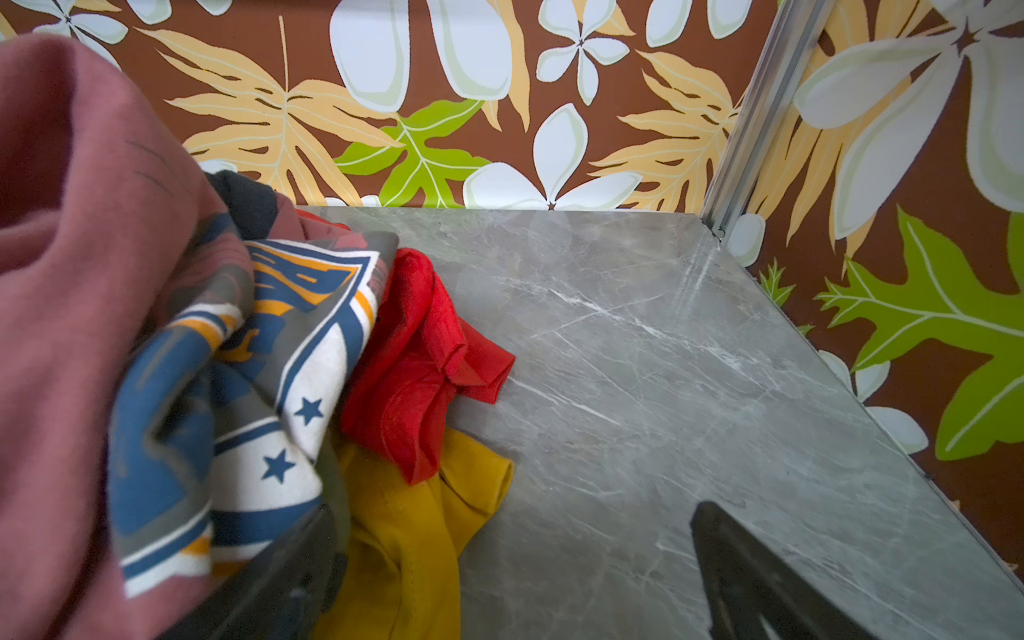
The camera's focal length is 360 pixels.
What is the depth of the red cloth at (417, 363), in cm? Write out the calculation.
Actual size ≈ 6.7 cm
Edge pixels: (357, 442), (456, 314)
Size in pixels = √((456 - 357)² + (442 - 314)²) = 162 px
Distance = focal length · actual size / size in pixels = 360 · 6.7 / 162 = 14.9 cm
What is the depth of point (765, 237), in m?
0.426
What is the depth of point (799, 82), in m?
0.378
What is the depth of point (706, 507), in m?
0.088
